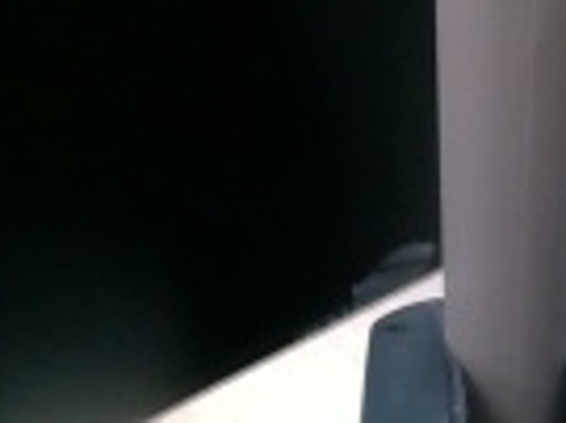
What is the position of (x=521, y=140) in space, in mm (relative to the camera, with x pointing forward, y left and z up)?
(75, -20, 6)

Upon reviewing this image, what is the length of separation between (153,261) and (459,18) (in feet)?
4.701

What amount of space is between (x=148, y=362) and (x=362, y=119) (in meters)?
0.561

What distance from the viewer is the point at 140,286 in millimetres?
1483

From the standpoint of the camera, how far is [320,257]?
65.50 inches

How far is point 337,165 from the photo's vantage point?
1.640 m

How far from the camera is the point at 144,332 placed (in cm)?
150.4

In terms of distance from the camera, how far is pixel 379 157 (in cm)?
168.2

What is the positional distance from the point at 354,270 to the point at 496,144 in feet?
5.383

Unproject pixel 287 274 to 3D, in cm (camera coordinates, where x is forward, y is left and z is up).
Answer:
(163.1, -1.2, -11.3)

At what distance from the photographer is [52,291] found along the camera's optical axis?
1.406 meters

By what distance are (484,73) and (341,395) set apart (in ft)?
1.797

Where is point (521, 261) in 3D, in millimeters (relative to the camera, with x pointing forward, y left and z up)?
(81, -22, -4)

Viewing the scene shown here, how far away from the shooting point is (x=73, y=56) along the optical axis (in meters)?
1.362

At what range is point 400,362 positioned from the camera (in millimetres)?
92

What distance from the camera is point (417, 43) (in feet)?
5.464

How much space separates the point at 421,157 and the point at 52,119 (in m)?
0.689
